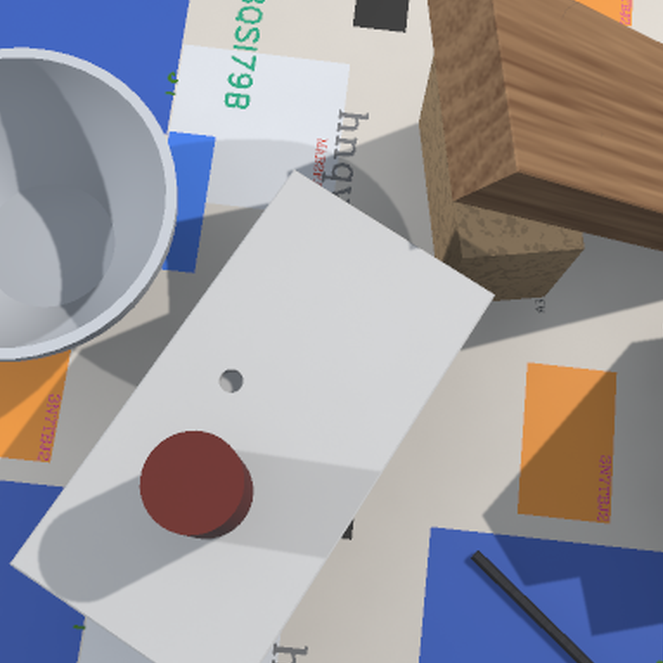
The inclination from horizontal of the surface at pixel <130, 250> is 50°.
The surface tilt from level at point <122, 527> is 0°.
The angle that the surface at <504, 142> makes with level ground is 50°.
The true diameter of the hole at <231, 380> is 0.006 m.
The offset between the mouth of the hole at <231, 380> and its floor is 0.003 m.
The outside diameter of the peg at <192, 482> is 0.022 m.
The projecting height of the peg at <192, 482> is 0.029 m.
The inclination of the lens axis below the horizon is 77°.
